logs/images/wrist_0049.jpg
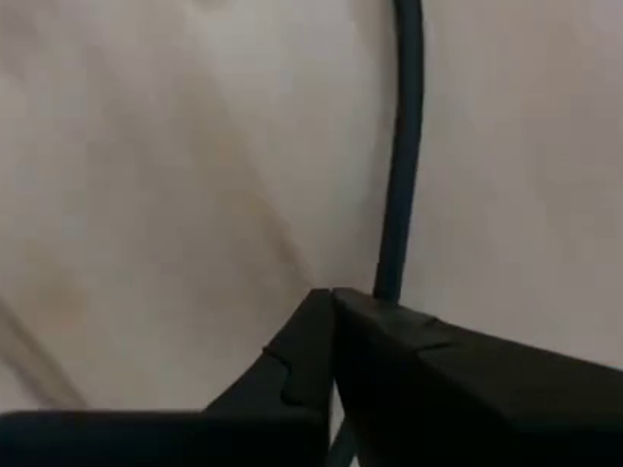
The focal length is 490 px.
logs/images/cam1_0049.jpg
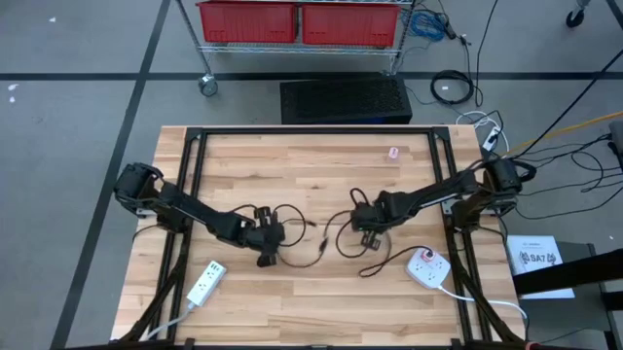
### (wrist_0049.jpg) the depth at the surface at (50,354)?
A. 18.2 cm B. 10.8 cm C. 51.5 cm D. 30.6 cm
B

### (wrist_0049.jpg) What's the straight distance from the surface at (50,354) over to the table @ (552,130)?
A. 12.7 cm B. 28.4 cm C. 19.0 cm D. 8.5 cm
A

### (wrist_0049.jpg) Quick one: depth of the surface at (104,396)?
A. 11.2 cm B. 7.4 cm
A

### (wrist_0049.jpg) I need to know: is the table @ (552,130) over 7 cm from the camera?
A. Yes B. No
A

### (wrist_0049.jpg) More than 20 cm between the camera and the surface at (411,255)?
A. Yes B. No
B

